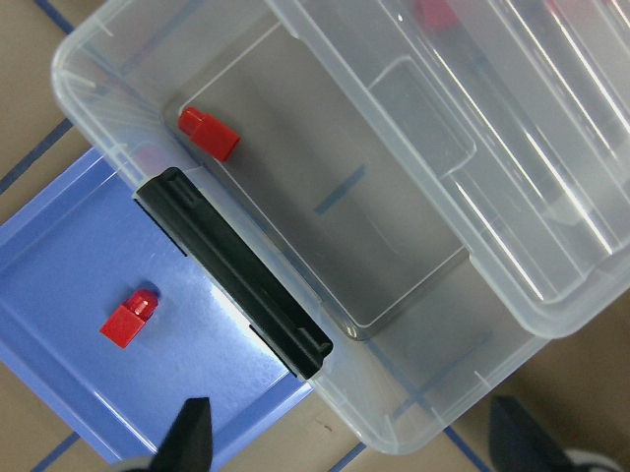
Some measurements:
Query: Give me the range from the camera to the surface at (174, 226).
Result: Roughly 0.312 m
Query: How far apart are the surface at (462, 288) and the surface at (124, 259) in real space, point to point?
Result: Roughly 0.371 m
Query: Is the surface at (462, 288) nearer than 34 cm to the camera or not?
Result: No
